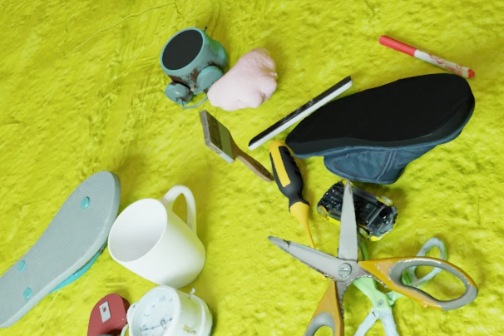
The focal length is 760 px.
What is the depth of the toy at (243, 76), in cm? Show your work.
Edges: (213, 106), (268, 53)
Actual span across the view ≈ 9.8 cm
Span in pixels = √((268 - 213)² + (106 - 53)²) = 76 px
Depth = focal length × actual span / span in pixels = 760 × 9.8 / 76 = 98.0 cm
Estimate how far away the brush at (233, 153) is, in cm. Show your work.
Edges: (200, 111), (271, 181)
Actual span across the view ≈ 11.1 cm
Span in pixels = √((271 - 200)² + (181 - 111)²) = 100 px
Depth = focal length × actual span / span in pixels = 760 × 11.1 / 100 = 84.4 cm
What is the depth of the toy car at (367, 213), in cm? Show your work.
Edges: (324, 192), (393, 227)
Actual span across the view ≈ 8.1 cm
Span in pixels = √((393 - 324)² + (227 - 192)²) = 77 px
Depth = focal length × actual span / span in pixels = 760 × 8.1 / 77 = 79.9 cm
